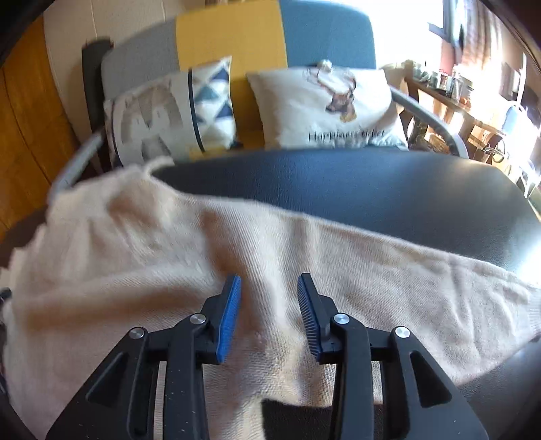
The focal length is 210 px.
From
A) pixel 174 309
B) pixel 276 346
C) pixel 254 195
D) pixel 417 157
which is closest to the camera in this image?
pixel 276 346

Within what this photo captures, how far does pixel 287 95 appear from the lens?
0.51 meters

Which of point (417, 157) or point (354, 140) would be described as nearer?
point (417, 157)

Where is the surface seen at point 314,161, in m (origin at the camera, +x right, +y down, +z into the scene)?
(0.063, -0.083, 0.257)

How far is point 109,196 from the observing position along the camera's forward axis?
23.0 centimetres

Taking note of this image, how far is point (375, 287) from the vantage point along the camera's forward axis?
0.471 feet

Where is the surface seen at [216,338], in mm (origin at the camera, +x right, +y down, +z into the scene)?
(-19, 43, 70)

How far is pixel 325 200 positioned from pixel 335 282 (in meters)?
0.09

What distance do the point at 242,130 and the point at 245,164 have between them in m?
0.46

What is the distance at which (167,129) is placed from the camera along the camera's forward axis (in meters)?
0.55

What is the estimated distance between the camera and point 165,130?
1.817ft

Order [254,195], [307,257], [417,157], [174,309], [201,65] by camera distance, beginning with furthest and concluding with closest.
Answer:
[201,65], [417,157], [254,195], [307,257], [174,309]

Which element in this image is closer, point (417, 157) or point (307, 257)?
point (307, 257)

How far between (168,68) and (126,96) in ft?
0.59

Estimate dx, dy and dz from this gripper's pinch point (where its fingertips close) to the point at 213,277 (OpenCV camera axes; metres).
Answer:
(-0.041, 0.002, 0.022)

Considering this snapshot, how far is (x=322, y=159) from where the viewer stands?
259mm

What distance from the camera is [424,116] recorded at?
43.9 centimetres

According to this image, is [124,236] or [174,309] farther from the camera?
[124,236]

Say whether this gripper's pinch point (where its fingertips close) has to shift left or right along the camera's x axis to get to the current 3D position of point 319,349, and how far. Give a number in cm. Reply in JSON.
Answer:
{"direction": "right", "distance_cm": 1.9}

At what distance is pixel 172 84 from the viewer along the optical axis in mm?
498

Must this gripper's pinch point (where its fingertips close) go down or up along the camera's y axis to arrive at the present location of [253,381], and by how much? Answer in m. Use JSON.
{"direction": "down", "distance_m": 0.055}

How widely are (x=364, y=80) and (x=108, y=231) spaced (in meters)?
0.78

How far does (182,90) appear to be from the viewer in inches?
19.91

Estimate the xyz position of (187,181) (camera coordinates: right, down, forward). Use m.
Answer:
(-0.102, -0.058, 0.253)

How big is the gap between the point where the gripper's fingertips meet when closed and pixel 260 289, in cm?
1.2

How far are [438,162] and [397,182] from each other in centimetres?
14.1

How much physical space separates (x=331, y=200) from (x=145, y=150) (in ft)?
2.09
